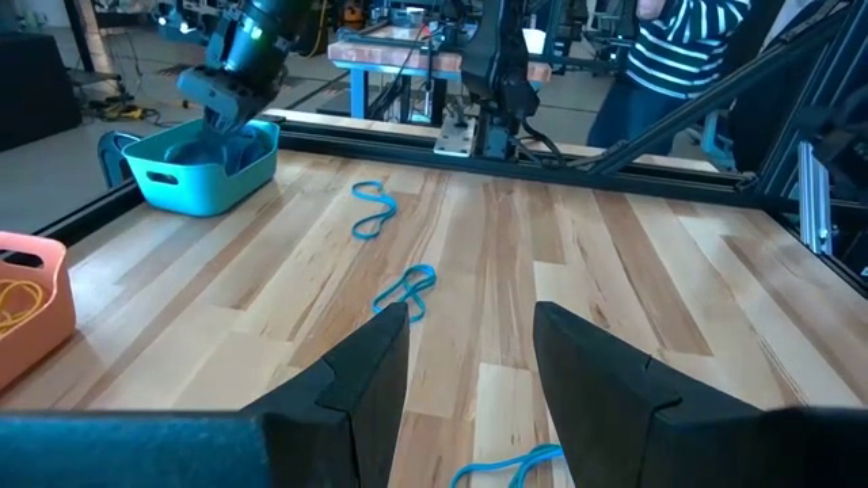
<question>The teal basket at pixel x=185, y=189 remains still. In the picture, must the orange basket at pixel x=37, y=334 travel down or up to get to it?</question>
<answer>Up</answer>
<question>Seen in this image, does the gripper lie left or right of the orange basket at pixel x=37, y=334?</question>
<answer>Right</answer>
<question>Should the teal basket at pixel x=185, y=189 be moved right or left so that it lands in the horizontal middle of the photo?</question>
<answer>Right</answer>
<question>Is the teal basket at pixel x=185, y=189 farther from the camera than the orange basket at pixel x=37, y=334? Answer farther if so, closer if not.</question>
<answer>Farther</answer>
